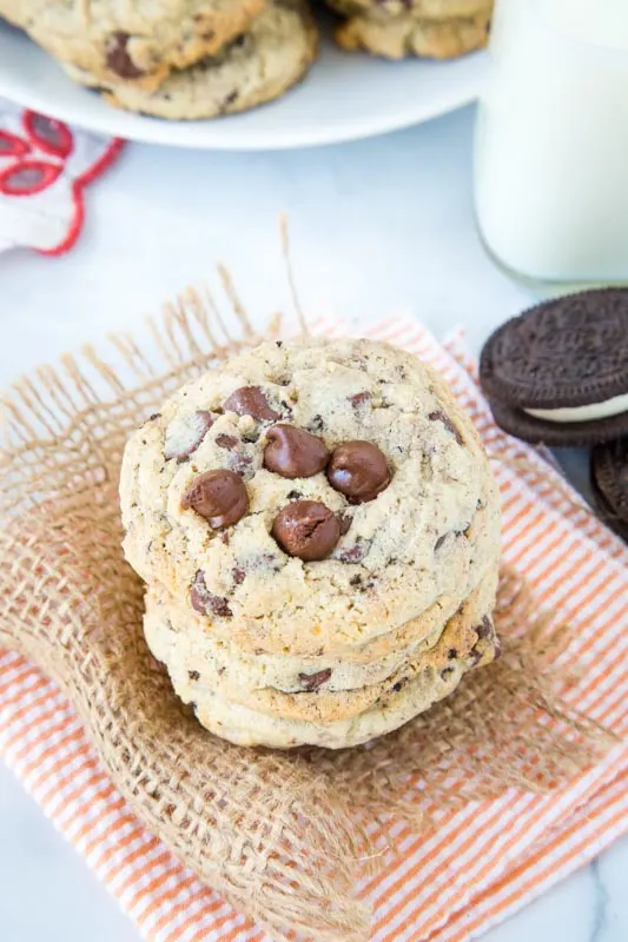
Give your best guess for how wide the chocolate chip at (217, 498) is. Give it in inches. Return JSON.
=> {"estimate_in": 0.5}
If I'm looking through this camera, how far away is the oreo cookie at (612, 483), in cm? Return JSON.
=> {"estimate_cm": 39.4}
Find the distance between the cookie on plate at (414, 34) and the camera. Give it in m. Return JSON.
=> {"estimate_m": 0.465}
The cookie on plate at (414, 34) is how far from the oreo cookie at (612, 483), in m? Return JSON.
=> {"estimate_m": 0.157}
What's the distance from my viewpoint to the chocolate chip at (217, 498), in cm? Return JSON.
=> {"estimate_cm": 31.2}
